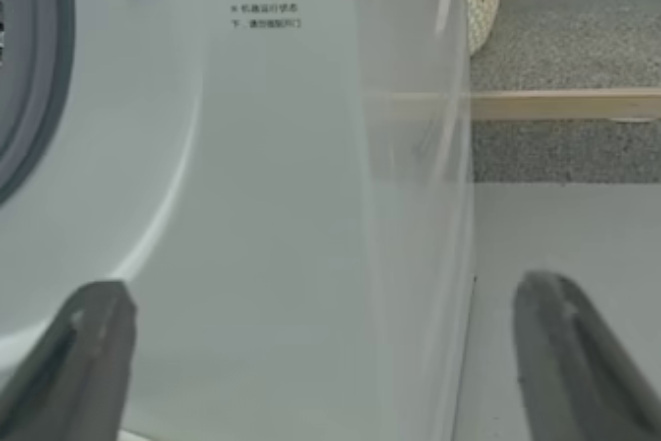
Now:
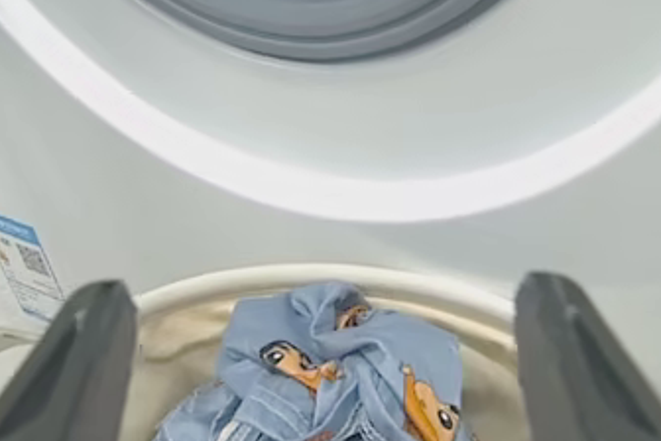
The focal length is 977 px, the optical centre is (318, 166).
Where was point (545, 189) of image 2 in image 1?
hidden
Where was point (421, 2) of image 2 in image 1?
out of view
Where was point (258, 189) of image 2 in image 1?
out of view
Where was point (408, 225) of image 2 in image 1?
out of view
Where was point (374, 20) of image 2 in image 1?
out of view
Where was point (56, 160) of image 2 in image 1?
out of view
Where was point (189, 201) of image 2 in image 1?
out of view
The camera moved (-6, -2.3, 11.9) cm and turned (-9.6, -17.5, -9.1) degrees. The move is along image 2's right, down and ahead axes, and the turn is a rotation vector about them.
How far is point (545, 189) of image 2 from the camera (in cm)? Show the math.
Same point in image 1: hidden, so can't triangulate
Depth ~ 41.1 cm
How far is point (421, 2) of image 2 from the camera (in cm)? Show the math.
Same point in image 1: out of view, so can't triangulate
Depth ~ 41.0 cm
